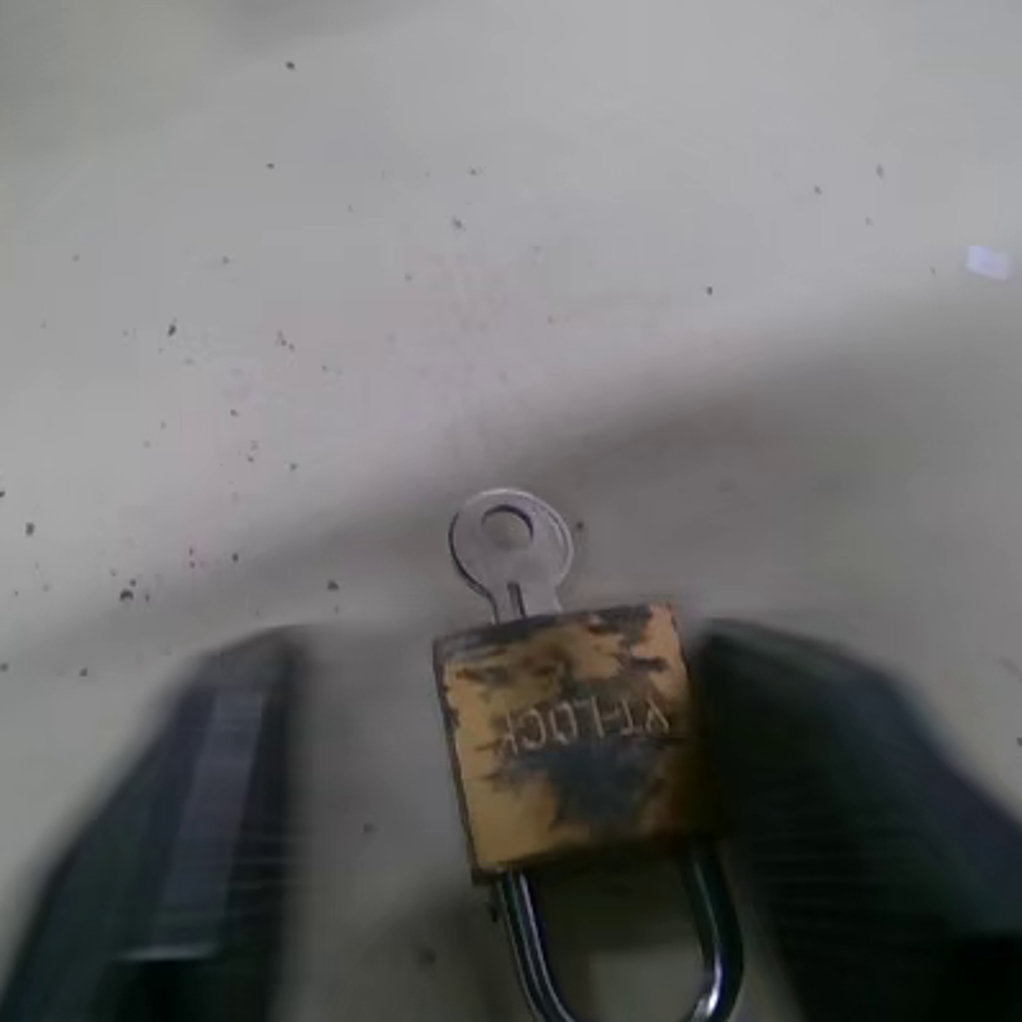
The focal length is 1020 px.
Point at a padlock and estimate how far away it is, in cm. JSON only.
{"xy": [564, 705], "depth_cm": 9.4}
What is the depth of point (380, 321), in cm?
11.9
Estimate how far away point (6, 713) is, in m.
0.100
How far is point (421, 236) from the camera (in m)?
0.124
